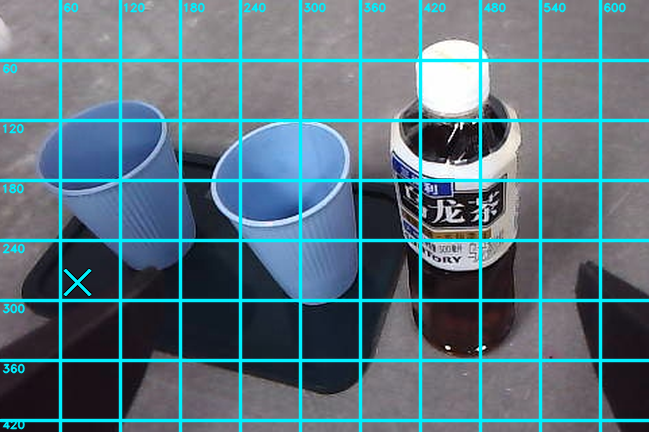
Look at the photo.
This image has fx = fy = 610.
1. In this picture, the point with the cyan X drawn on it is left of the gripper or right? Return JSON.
{"value": "left"}
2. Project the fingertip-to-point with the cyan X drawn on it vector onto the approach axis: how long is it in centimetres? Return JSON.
{"value_cm": 27.6}
